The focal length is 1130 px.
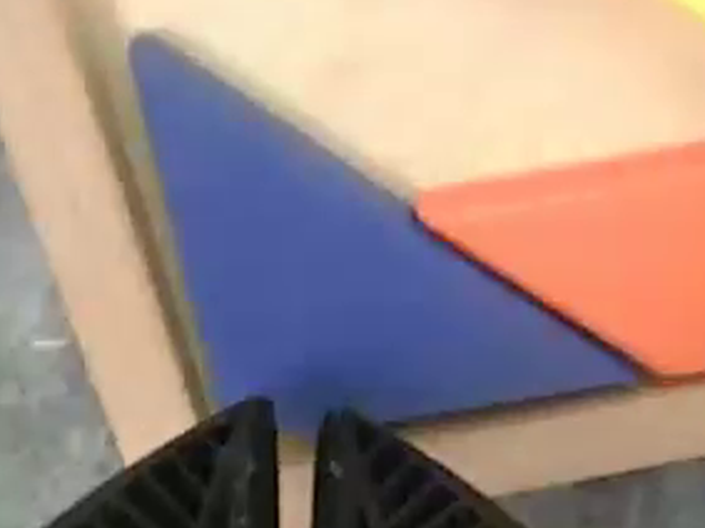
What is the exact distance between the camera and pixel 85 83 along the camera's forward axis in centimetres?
11.9

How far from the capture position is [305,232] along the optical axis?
0.411ft

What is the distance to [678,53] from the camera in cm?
12.2

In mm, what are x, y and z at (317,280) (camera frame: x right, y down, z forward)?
(-4, 2, 128)

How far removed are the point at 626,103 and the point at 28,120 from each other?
0.213ft

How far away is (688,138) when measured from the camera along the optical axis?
5.02 inches

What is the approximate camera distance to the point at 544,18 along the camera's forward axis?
121 mm

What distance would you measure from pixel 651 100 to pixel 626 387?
35mm

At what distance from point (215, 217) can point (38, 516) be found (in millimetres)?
54

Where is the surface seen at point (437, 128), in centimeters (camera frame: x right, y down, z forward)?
(0.9, -1.5, 12.6)

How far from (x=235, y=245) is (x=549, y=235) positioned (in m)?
0.035

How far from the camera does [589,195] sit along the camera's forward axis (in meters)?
0.126

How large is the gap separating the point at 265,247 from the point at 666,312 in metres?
0.047

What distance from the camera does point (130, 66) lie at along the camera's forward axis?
120 mm

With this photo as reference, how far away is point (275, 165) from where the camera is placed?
0.122 metres

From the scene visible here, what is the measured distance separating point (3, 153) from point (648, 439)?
8.4cm

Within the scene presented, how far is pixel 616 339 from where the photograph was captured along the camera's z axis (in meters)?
0.133

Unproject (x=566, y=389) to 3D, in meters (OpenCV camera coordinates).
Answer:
(0.025, 0.015, 0.134)
